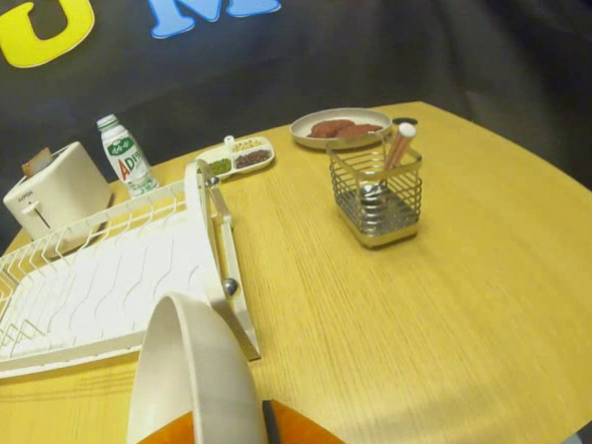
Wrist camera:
Q1. what depth is the small bottle at (125, 154) at
a. 0.32 meters
b. 0.49 meters
A1. b.

Q2. Tell me the distance from the camera to the little divided dish at (238, 156).
a. 0.60 meters
b. 0.33 meters
A2. a.

Q3. Tell me the distance between the spot at (173, 111) and the small bottle at (125, 154).
a. 0.65 meters
b. 1.20 meters
c. 2.21 meters
d. 0.35 meters
A3. d.

Q4. What's the z-distance of the white toaster at (57, 190) from the camera?
a. 0.67 meters
b. 0.41 meters
c. 1.11 meters
A4. b.

Q5. Looking at this photo, what's the depth of the wooden table at (447, 326)?
a. 0.21 meters
b. 0.41 meters
A5. a.

Q6. In terms of distance to the camera, which is greater: the spot at (293, 266) or the spot at (244, 230)?
a. the spot at (244, 230)
b. the spot at (293, 266)
A6. a.

